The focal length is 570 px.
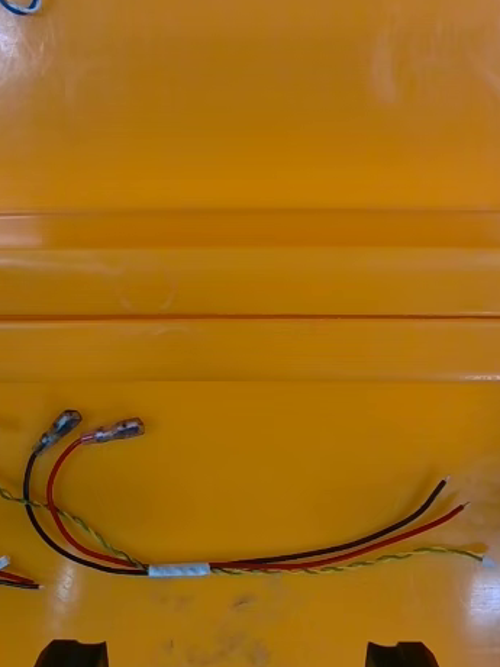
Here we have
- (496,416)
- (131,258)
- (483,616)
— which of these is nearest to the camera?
(131,258)

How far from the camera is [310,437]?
204mm

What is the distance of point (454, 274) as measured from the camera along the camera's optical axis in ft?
0.411

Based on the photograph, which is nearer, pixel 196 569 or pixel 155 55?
pixel 155 55

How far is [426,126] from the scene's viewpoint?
0.179 m

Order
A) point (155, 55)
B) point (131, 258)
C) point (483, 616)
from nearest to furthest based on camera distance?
point (131, 258), point (155, 55), point (483, 616)

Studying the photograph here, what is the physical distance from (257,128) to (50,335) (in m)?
0.093

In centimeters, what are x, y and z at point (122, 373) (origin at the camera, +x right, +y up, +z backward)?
(-3.0, -0.9, -13.2)

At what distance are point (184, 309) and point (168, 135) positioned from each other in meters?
0.076

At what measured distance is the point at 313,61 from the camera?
6.87 inches

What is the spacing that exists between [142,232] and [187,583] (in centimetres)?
13.6

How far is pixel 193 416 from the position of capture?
7.97 inches

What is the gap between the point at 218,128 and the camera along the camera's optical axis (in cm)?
17.9

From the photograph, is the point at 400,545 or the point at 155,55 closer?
the point at 155,55

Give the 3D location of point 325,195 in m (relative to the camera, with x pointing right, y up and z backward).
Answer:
(0.023, 0.043, -0.184)

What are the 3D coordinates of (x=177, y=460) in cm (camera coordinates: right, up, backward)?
(-2.7, -4.7, -20.7)

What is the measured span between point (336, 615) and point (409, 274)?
159 millimetres

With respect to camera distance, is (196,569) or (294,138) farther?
(196,569)

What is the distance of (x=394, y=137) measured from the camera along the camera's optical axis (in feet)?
0.589

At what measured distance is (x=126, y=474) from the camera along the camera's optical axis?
20.8 centimetres

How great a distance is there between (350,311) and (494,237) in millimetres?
81

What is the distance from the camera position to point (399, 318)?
0.128 meters

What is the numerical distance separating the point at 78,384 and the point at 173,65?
0.107m
